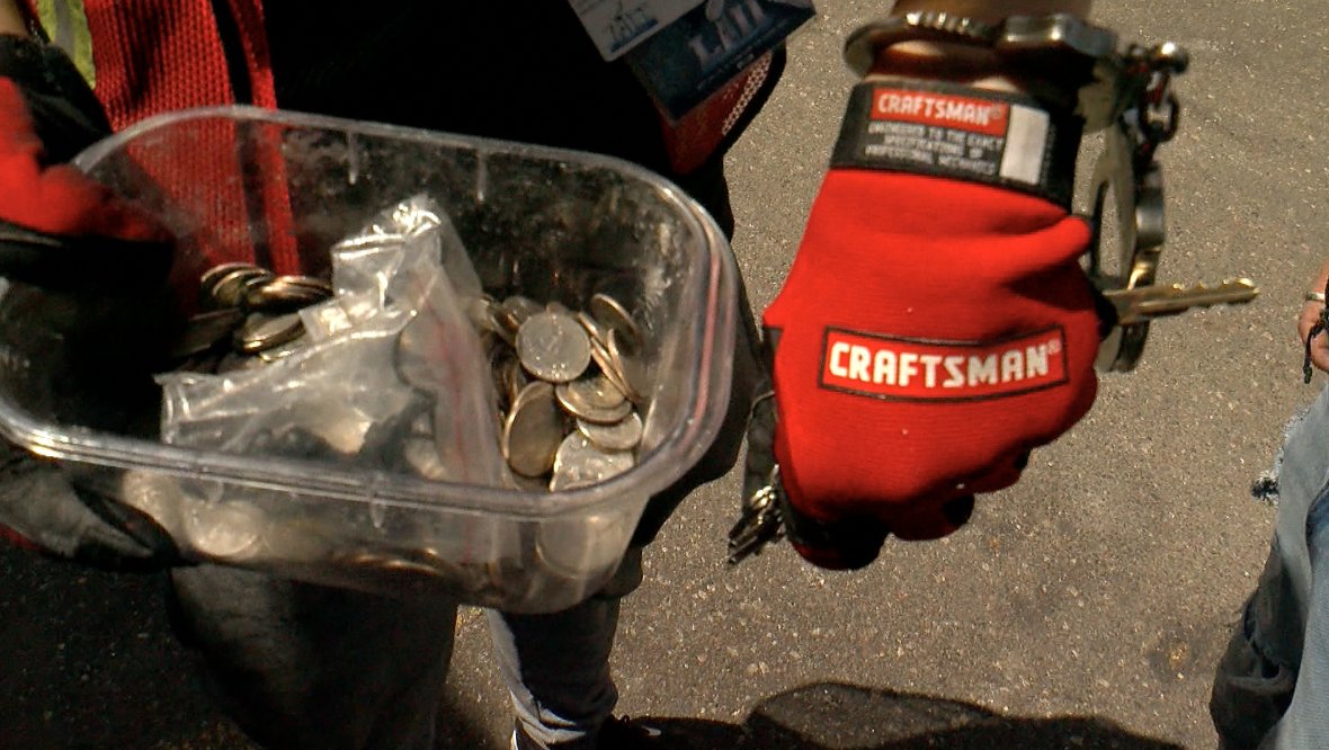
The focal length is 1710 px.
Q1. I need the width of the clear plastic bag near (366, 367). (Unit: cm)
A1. 9 centimeters

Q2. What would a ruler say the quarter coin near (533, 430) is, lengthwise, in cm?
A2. 3 centimeters

